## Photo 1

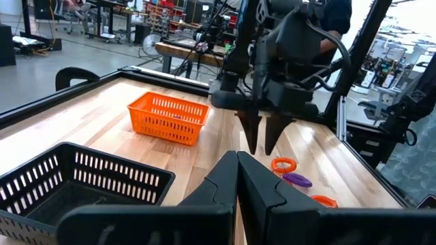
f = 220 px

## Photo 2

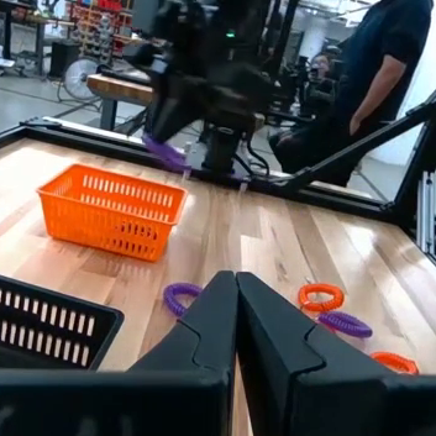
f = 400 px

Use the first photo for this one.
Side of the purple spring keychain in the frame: right.
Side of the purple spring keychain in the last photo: right.
